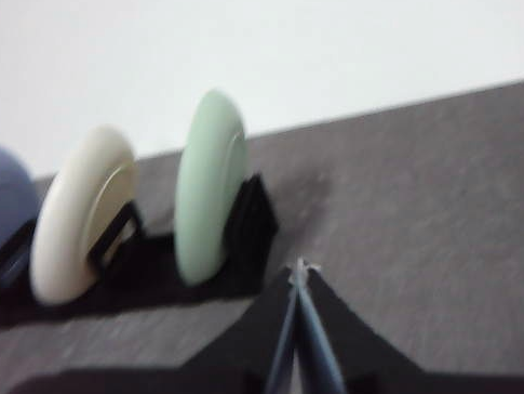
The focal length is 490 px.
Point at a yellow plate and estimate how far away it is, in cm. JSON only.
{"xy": [77, 214], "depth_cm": 44.3}
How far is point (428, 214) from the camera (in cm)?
52.3
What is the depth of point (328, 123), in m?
0.796
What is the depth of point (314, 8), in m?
0.717
